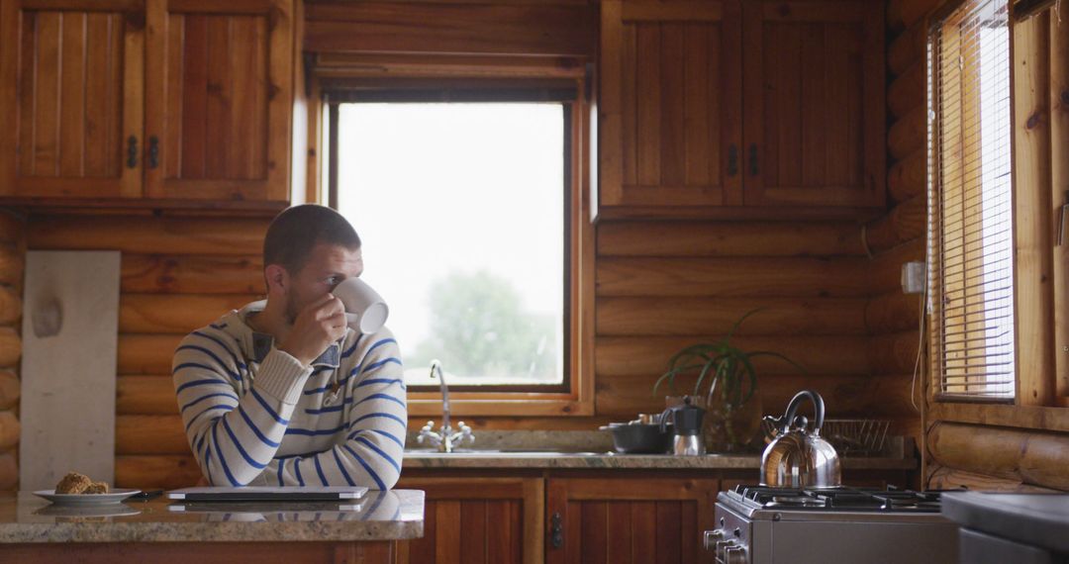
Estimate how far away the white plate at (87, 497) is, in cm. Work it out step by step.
Endpoints: (33, 494), (141, 493)
Physical size ~ 17.8 cm
Apparent size = sqrt((141 - 33)**2 + (494 - 493)**2) = 108 px
Focal length ~ 1110 px
Depth = focal length * physical size / apparent size = 1110 * 17.8 / 108 = 182.9 cm
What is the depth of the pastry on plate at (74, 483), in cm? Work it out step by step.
Endpoints: (56, 483), (93, 483)
Physical size ~ 6.3 cm
Apparent size = 93 - 56 = 37 px
Depth = focal length * physical size / apparent size = 1110 * 6.3 / 37 = 189.0 cm
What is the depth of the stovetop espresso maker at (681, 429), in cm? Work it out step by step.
Endpoints: (684, 396), (684, 456)
Physical size ~ 18.2 cm
Apparent size = 456 - 396 = 60 px
Depth = focal length * physical size / apparent size = 1110 * 18.2 / 60 = 336.7 cm
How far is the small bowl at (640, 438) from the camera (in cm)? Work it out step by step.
Endpoints: (602, 430), (670, 430)
Physical size ~ 21.4 cm
Apparent size = 670 - 602 = 68 px
Depth = focal length * physical size / apparent size = 1110 * 21.4 / 68 = 349.3 cm
